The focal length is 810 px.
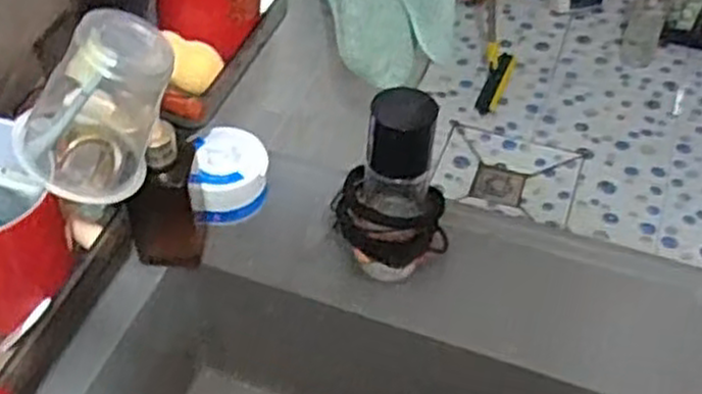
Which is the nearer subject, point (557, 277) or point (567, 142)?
point (557, 277)

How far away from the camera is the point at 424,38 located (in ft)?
3.352

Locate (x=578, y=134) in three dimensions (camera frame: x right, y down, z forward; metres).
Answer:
(0.477, -0.132, 1.758)

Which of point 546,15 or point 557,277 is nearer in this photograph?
point 557,277

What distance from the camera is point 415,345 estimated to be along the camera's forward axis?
1.798 feet

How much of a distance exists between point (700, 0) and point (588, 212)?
22.29 inches

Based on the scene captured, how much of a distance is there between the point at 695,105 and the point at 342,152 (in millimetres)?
768

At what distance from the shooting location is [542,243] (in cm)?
58.9

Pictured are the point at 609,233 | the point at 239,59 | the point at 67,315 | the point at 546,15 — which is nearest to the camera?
the point at 67,315

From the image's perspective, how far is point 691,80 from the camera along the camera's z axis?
1.873m

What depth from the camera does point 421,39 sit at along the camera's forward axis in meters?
1.025

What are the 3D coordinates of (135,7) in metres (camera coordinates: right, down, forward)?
(-0.171, -0.150, 0.632)

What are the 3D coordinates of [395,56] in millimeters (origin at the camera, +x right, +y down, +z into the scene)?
(61, -198, 1154)

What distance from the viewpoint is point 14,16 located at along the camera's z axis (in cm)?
60.2

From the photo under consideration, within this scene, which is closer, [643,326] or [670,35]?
[643,326]

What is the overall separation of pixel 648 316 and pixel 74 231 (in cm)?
36.9

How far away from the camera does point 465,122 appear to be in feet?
5.851

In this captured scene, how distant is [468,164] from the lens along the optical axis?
171.9cm

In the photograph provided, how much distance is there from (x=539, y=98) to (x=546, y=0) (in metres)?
0.319

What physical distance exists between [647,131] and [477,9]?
1.589 feet

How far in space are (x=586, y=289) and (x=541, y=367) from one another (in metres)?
0.071

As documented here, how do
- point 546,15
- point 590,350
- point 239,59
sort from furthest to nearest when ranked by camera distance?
point 546,15
point 239,59
point 590,350

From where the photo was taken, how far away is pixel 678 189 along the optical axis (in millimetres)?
1667
